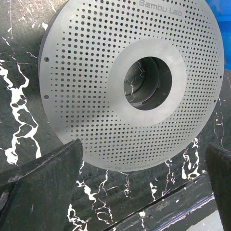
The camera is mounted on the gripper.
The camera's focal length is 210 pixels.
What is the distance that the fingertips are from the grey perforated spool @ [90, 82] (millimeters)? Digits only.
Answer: 75
